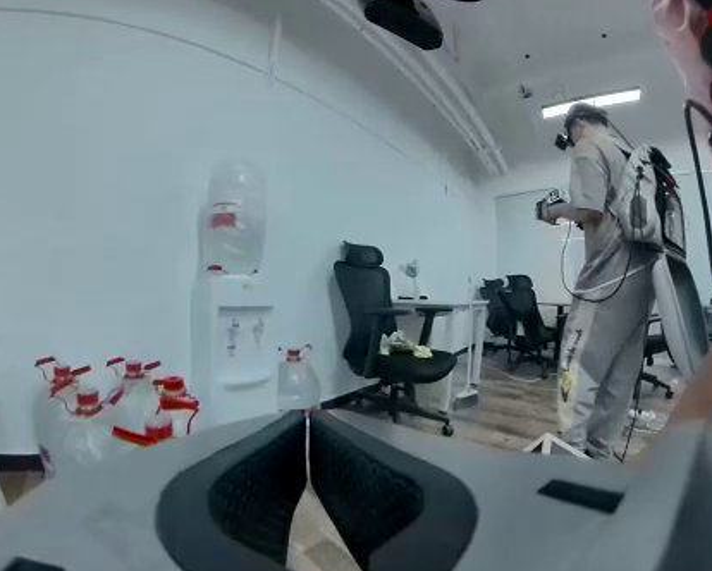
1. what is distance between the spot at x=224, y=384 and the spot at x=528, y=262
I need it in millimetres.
4237 millimetres
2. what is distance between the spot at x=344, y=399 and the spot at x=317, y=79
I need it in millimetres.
2321 millimetres
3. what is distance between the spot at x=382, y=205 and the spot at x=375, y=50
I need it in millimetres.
1827 millimetres
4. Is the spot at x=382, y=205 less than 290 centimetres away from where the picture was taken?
yes
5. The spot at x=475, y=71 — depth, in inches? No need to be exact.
113 inches
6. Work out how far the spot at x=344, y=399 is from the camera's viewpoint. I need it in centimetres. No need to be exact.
175 centimetres
